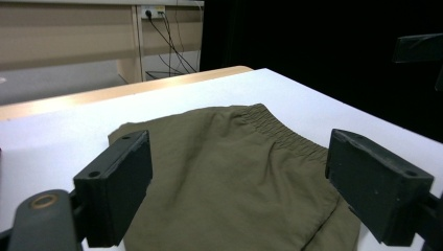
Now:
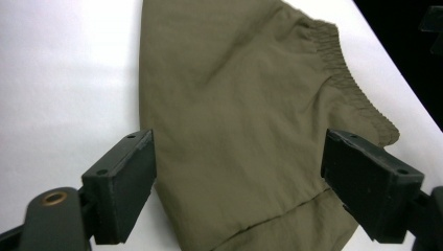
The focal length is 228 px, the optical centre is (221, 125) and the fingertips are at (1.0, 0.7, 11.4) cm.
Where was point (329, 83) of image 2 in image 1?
[275, 147]
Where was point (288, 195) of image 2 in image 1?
out of view
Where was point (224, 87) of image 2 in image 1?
[190, 196]
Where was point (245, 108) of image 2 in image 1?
[212, 204]
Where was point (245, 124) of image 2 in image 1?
[217, 219]
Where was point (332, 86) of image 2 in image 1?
[279, 148]
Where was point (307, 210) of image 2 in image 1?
out of view
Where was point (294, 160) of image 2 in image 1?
[269, 228]
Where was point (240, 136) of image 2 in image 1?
[216, 230]
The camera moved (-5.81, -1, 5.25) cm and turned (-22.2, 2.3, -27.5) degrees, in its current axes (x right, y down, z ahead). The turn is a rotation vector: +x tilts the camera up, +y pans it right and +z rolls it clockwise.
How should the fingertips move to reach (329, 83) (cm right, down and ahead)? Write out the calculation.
Match in image 1: (275, 147)
Lens distortion: small
Corrected for the turn = (275, 147) rotated by (22.2, -2.3, 27.5) degrees = (271, 81)
Parallax in x = 271 - 329 = -58 px
Pixels from centre = 271 - 221 = 50 px
Depth = (focal length × move right - pixels from centre × move ahead) / parallax = (228 × (-5.81) - 50 × 5.25) / (-58) = (-1324.68 - 262.5) / (-58) = -1587.18 / (-58) = 27.4 cm
Right of the camera = (x - centre x) × depth / focal length = (329 - 221) × 27.4 / 228 = 13.0 cm
Down from the camera = (y - centre y) × depth / focal length = (83 - 125) × 27.4 / 228 = -5.0 cm
Offset = (right, down, depth) - fingertips = (13.0, -5.0, 27.4) - (1.0, 0.7, 11.4) = (12.0, -5.7, 16.0) cm
If I closed now, would that point be between the fingertips? no
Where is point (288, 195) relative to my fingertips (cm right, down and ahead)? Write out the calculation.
Match in image 1: out of view, so can't triangulate
Depth by eye ≈ 18.3 cm
Right of the camera = (x - centre x) × depth / focal length = (288 - 221) × 18.3 / 228 = 5.4 cm
Down from the camera = (y - centre y) × depth / focal length = (195 - 125) × 18.3 / 228 = 5.6 cm
Offset = (right, down, depth) - fingertips = (5.4, 5.6, 18.3) - (1.0, 0.7, 11.4) = (4.4, 4.9, 6.9) cm
If I closed now, would that point be between the fingertips? no
